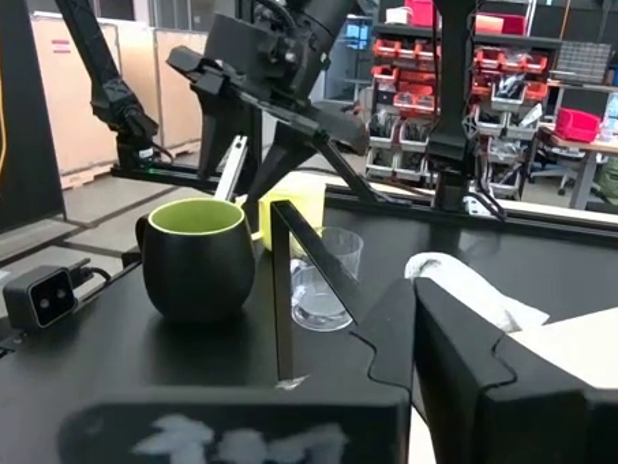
(1) how much the gripper must go left-right, up-down and front-back for touching the white cloth at (504, 311), in centimetres? Leave out the unit. Use signs: + is left and down and forward.
Solution: (-12.0, 17.5, 27.0)
(2) What side-to-side motion aligns the claw with the cup at (191, 264), in centimetres? Leave out the unit. Positive means left.
Solution: 16.6
(3) Along the line the hand is pointing, how far ahead of the fingertips does the cup at (191, 264) lie, in centimetres? Leave out the unit.
Solution: 25.6
